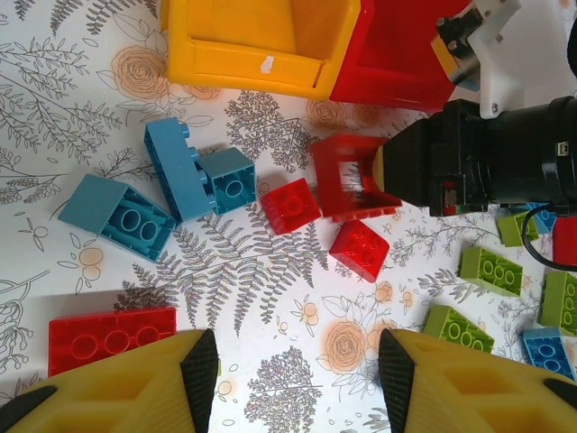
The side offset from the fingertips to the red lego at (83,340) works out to 114 mm left.
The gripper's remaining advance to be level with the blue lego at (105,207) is 103 mm.
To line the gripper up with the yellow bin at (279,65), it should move 11 mm left and 60 mm up.
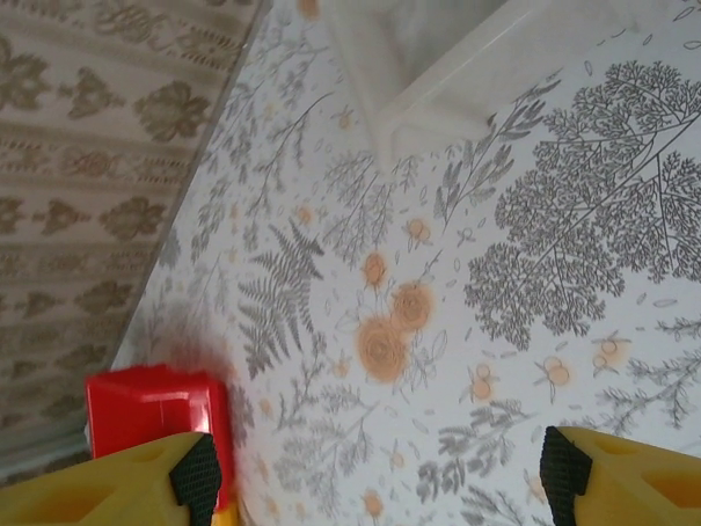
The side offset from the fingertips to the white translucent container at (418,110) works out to 19 mm right.
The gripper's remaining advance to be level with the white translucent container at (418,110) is 139 mm.
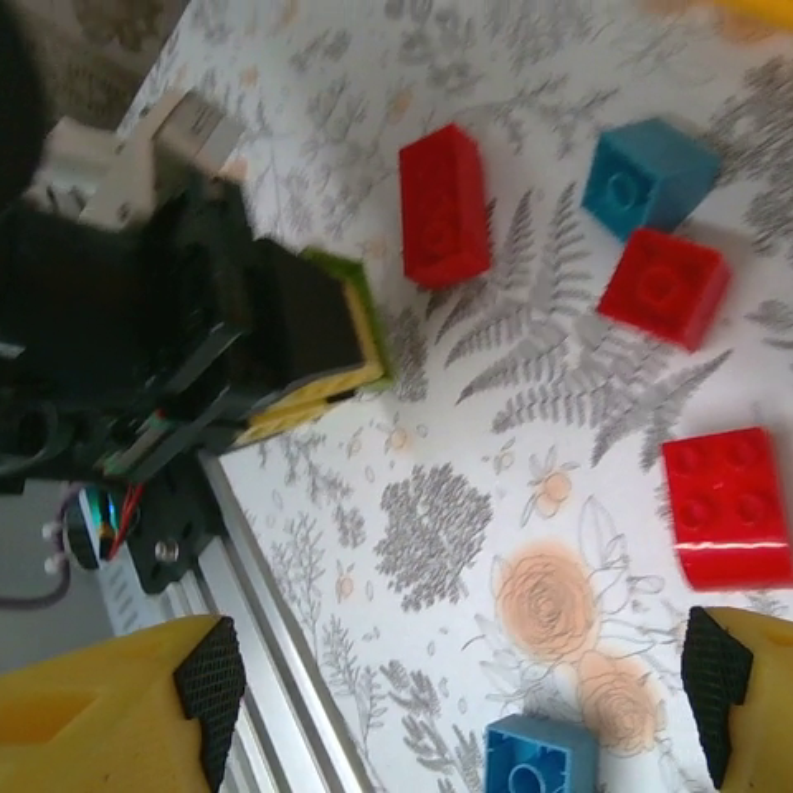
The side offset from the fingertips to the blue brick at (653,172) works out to 65 mm right.
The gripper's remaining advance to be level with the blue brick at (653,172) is 150 mm.
